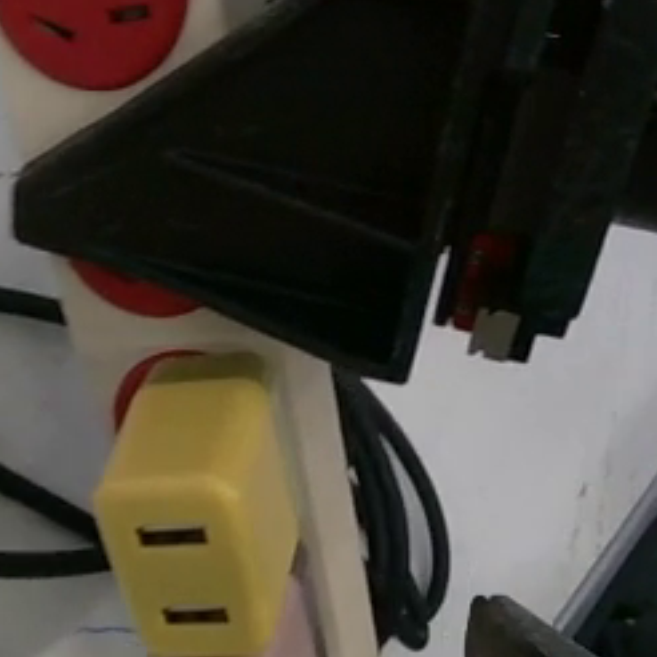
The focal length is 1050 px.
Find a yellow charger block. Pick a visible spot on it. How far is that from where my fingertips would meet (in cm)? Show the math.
Where the fingertips would meet: at (213, 613), depth ≈ 14.8 cm
Yellow charger block: at (190, 500), depth ≈ 17.1 cm
Ahead = object depth - fingertip depth = 17.1 - 14.8 = 2.3 cm
Right of the fingertips ≈ -0.5 cm
Down from the fingertips ≈ -1.5 cm
Total distance = √(ahead² + right² + down²) = √(2.3² + (-0.5)² + (-1.5)²) = 2.8 cm
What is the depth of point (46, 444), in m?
0.29
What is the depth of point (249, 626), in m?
0.18
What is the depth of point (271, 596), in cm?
18.8
